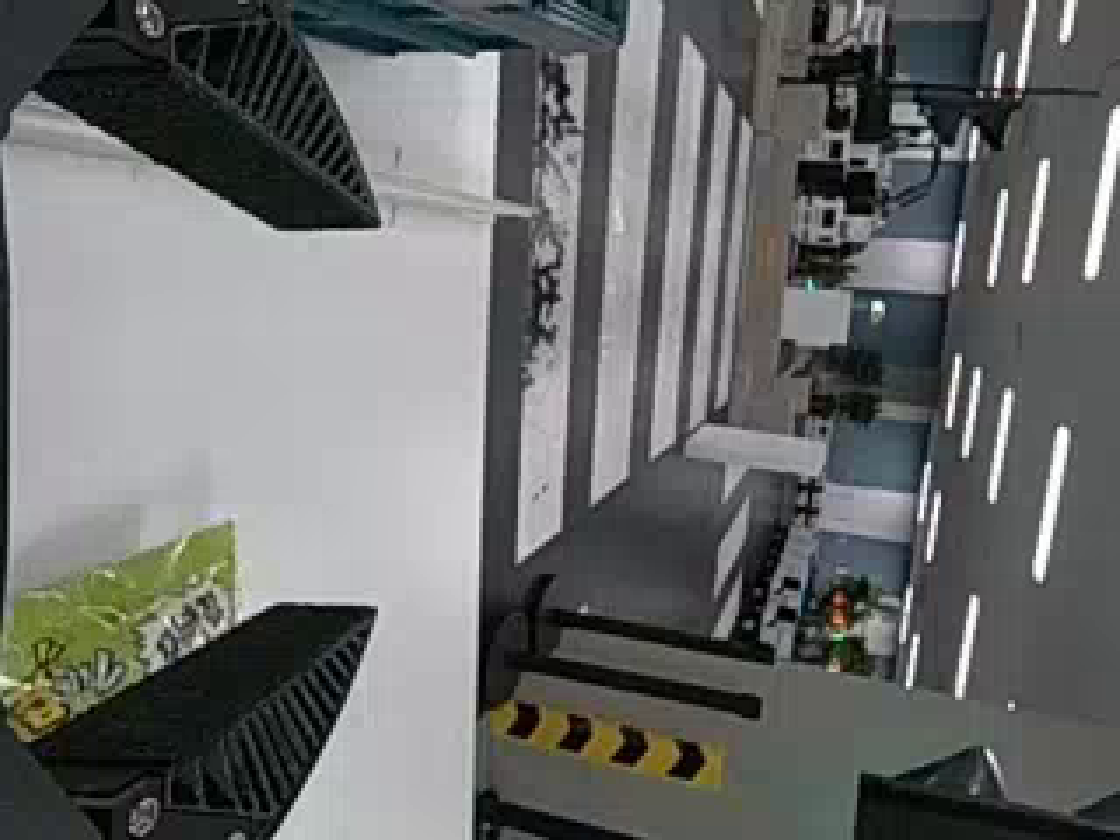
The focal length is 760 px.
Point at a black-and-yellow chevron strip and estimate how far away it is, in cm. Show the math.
Position in the image: (603, 743)
Endpoints: (491, 715), (723, 771)
Apparent size = √((723 − 491)² + (771 − 715)²) = 239 px
True size ≈ 78.6 cm
Depth = focal length × true size / apparent size = 760 × 78.6 / 239 = 249.9 cm
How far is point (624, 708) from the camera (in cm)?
261.7
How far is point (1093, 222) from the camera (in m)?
5.859
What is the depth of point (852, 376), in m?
14.078
